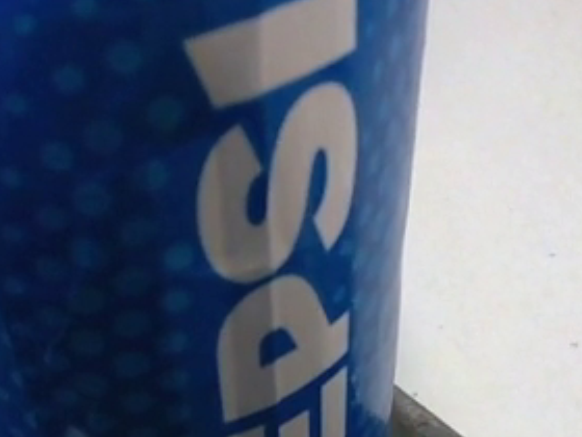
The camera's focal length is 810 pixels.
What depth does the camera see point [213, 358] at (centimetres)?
6.6
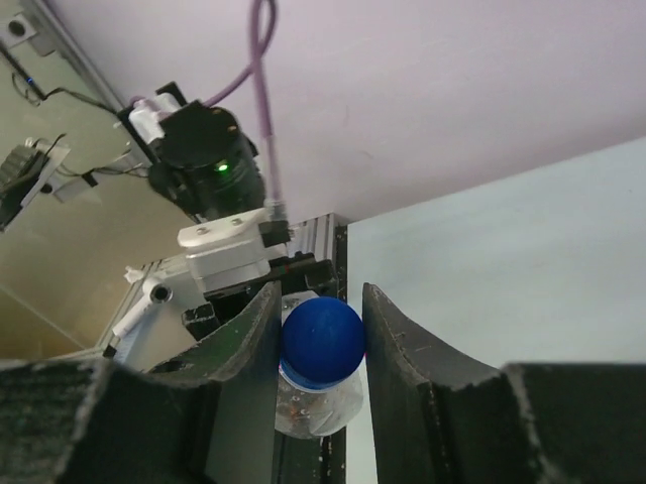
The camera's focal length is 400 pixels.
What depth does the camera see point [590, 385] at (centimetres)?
3.3
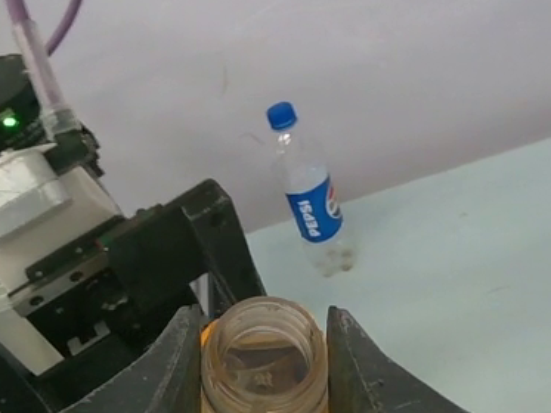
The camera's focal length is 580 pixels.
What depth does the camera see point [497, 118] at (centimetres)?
87.9
